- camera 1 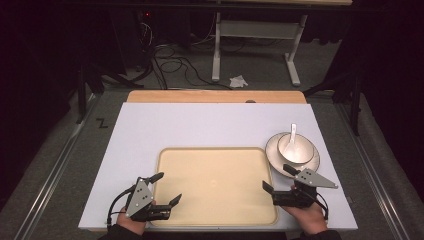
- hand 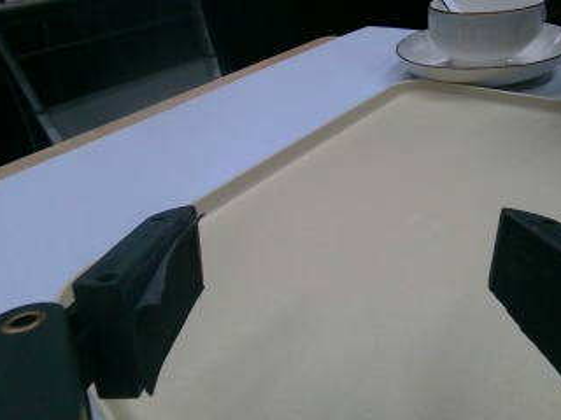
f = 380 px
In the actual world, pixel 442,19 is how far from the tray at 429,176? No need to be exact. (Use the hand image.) That's roughly 191 mm.
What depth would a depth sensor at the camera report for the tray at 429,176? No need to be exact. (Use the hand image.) It's roughly 273 mm from the lens.
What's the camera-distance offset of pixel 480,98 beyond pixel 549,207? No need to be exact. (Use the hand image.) 121 mm behind.
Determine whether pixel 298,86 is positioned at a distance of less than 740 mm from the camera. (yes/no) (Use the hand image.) Yes
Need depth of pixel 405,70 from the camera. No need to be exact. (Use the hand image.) About 462 mm from the camera.
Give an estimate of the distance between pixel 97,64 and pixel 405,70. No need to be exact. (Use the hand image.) About 1446 mm, straight-line.
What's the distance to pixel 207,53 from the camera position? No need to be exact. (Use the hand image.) Roughly 1780 mm from the viewpoint.
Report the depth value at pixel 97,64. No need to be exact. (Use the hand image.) It's about 1543 mm away.
